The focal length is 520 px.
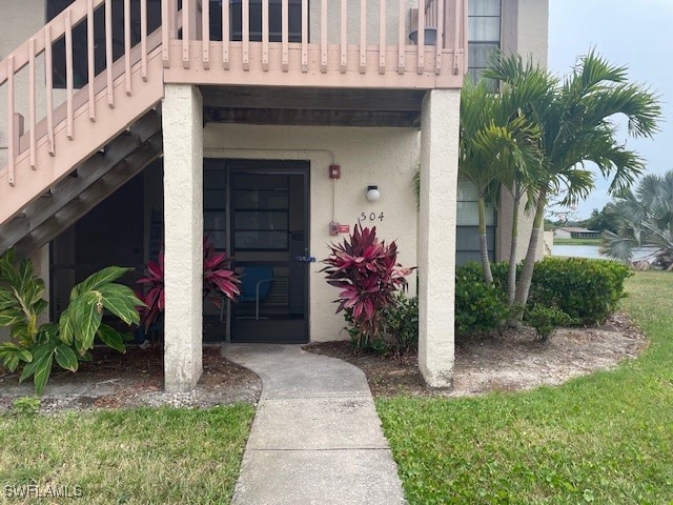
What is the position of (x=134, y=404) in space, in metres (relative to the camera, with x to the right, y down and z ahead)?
(-1.78, 1.34, 4.58)

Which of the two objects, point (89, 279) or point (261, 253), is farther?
point (261, 253)

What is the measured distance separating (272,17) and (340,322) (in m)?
4.09

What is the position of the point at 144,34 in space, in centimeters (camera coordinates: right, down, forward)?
(-168, -191, 457)

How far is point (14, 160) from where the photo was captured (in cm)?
459

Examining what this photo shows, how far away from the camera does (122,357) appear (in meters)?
6.10

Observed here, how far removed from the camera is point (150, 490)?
10.1 feet

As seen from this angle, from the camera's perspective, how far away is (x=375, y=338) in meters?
5.99

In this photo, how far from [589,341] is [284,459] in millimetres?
5101

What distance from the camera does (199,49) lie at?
15.4 ft

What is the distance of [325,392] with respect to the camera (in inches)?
193

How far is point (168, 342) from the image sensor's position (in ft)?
15.7

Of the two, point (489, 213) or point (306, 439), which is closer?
point (306, 439)

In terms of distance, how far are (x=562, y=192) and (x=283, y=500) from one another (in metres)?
5.27

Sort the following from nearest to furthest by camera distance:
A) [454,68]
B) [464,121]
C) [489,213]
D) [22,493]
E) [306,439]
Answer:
[22,493] < [306,439] < [454,68] < [464,121] < [489,213]

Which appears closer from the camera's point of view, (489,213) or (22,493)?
(22,493)

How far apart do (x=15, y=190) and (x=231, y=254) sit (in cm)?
277

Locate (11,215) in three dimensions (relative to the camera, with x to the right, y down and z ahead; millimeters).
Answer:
(-2889, -331, 4629)

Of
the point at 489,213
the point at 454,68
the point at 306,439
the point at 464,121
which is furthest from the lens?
the point at 489,213

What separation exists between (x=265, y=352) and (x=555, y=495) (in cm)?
388

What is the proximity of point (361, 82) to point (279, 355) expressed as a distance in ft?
10.6

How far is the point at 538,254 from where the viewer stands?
8203mm

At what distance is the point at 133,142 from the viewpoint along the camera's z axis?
18.1ft
